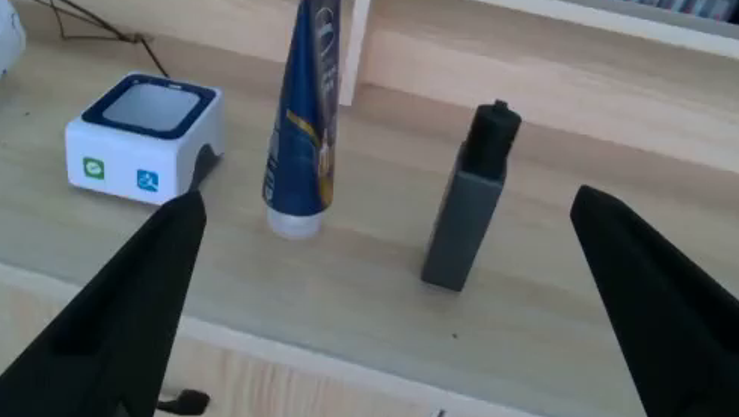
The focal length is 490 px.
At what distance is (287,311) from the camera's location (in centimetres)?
31.4

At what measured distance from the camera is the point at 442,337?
0.32 m

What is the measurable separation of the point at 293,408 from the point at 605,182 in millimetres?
423

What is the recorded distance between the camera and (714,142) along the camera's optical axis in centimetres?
61.8

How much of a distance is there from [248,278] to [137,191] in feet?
0.39

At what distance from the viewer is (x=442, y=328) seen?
32.9cm

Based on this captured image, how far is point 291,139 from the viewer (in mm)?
336

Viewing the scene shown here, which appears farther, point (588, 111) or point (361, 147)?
point (588, 111)

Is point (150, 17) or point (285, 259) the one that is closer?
point (285, 259)

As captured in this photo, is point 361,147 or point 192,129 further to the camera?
point 361,147

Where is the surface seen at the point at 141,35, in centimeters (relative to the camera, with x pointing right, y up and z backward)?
(-31.0, 23.3, -65.4)

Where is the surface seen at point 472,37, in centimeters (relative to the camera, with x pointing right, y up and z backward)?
(12.4, 20.8, -60.6)

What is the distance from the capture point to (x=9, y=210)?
341 millimetres

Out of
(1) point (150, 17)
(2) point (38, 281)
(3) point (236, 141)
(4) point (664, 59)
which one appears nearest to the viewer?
(2) point (38, 281)

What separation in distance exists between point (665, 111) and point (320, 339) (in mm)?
537

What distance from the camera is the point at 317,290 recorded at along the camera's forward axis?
1.100ft

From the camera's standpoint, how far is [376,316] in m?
0.33

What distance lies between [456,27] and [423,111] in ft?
0.35

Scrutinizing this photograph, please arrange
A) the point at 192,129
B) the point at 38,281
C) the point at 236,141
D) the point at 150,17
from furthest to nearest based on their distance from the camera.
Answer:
1. the point at 150,17
2. the point at 236,141
3. the point at 192,129
4. the point at 38,281

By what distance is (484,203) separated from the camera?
316 mm

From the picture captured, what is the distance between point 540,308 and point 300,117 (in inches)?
8.68

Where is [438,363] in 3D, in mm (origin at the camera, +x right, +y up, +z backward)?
(42, -98, -305)

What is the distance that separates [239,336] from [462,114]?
433mm
